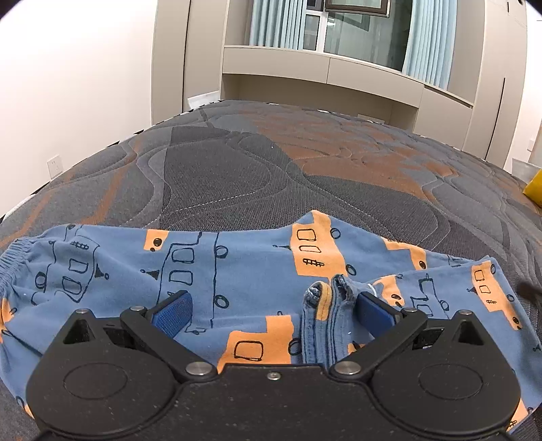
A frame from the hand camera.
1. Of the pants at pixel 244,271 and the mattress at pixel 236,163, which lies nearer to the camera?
The pants.
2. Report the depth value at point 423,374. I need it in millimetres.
Roughly 51 mm.
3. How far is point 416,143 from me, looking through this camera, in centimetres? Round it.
Roughly 85 cm.
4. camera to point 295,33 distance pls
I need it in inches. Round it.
Roughly 62 in.
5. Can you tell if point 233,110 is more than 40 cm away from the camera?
Yes.
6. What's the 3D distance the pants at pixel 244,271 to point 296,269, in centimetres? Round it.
Roughly 4 cm.
